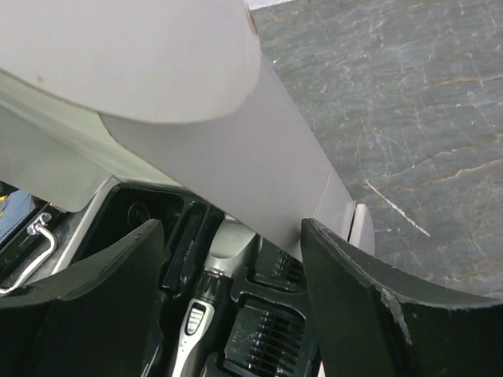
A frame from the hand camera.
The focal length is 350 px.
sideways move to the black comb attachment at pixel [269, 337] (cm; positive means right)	+2.4
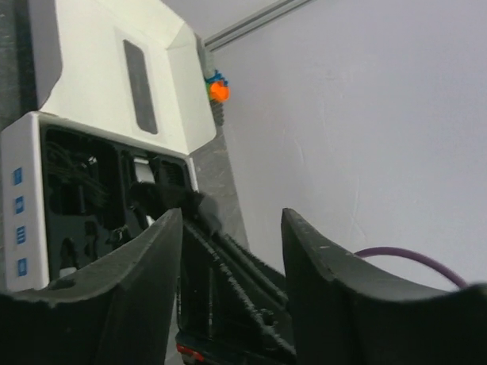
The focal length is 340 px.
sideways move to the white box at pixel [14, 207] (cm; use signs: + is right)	-21.3
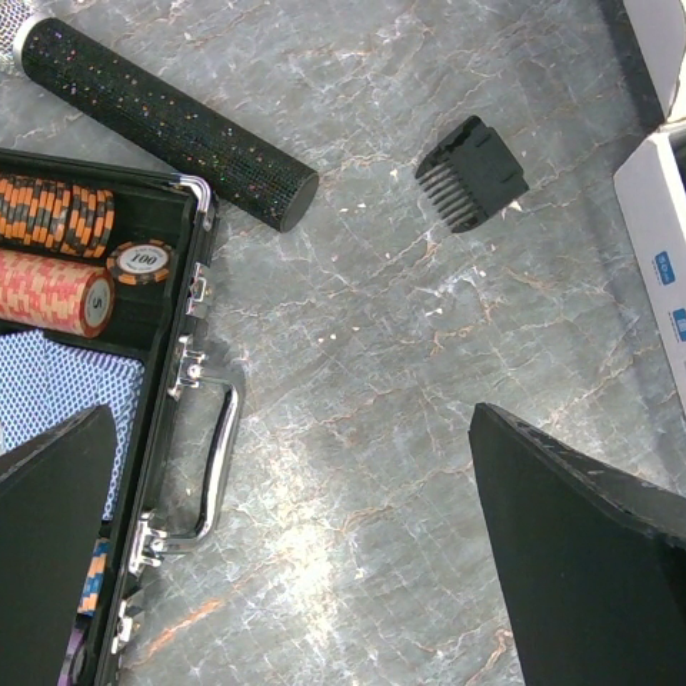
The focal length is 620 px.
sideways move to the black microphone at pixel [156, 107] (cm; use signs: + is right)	-7.6
